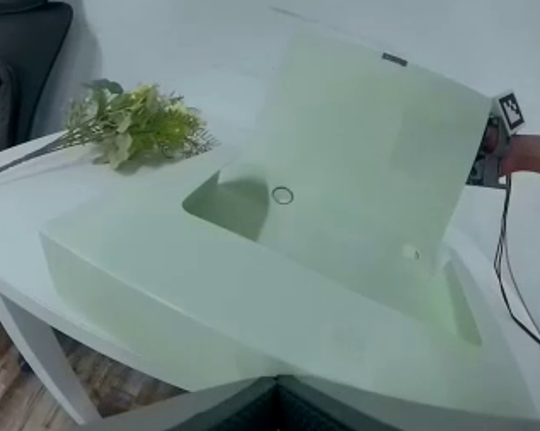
- depth from camera for the spot at pixel (x=137, y=113)
(Unit: centimetres) No need to be exact.
- about 30 centimetres
- Which sits further from the lens, the spot at pixel (x=242, y=324) or the spot at pixel (x=387, y=22)?
- the spot at pixel (x=387, y=22)
- The spot at pixel (x=246, y=389) closer than 4 centimetres to the lens?
- no
- What distance is the spot at pixel (x=109, y=224) from the camera at in centimetres? No need to be exact.
- about 13 centimetres
- Give the depth of the spot at pixel (x=101, y=46) relative to the camera. (Unit: centimetres) No need to be exact.
- about 60 centimetres
- Estimate how far from the lens the spot at pixel (x=130, y=26) is. (Unit: centimetres) No need to be exact.
- about 58 centimetres
- How much is the distance from the spot at pixel (x=246, y=389) to the spot at pixel (x=137, y=113) in centimetres? No need to be exact.
- about 33 centimetres
